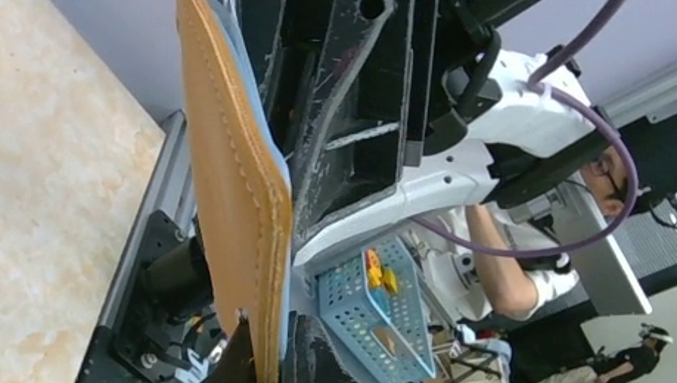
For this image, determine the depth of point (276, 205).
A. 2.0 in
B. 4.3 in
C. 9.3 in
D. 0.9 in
B. 4.3 in
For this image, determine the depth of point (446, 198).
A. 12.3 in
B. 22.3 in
B. 22.3 in
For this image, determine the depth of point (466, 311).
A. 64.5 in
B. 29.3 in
A. 64.5 in
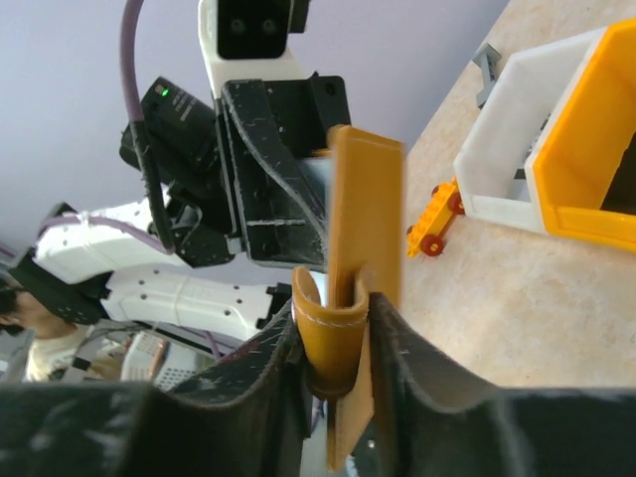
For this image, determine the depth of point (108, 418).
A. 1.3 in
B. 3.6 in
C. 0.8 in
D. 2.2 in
A. 1.3 in
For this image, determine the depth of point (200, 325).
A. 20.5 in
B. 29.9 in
A. 20.5 in
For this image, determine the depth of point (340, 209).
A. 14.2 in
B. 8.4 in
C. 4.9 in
C. 4.9 in
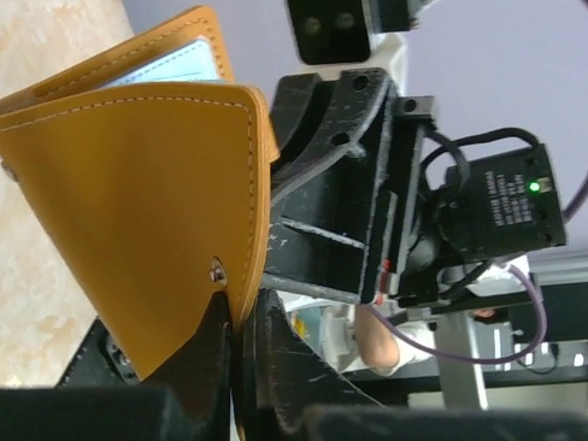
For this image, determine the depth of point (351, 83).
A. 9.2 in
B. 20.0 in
A. 9.2 in
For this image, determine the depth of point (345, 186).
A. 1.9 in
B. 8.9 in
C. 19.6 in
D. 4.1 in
B. 8.9 in
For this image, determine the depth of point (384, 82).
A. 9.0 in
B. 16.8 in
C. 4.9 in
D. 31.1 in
A. 9.0 in
